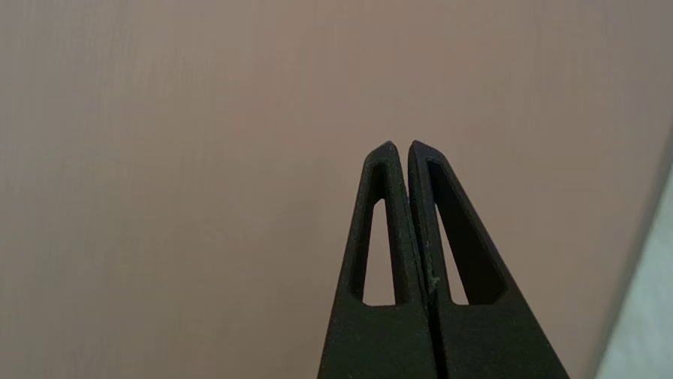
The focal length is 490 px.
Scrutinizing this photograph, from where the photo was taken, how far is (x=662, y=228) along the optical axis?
82.4cm

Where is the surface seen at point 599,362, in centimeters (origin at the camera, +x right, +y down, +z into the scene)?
(40.1, 26.4, 72.9)

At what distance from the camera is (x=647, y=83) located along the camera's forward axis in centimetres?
68.0

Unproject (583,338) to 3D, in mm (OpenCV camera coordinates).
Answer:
(348, 210, 672)

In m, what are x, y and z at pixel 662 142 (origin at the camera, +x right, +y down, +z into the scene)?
(0.563, -0.081, 0.813)

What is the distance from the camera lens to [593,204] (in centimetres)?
60.1

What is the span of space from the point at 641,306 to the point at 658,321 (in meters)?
0.033

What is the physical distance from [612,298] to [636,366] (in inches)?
4.02

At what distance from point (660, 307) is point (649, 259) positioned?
0.289ft

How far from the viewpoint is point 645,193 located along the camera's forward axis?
31.03 inches

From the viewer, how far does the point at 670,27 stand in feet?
2.385

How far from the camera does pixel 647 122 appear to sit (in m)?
0.717

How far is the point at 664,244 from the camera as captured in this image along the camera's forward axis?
0.805 metres

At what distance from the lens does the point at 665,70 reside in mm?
754

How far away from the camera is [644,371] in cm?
69.7
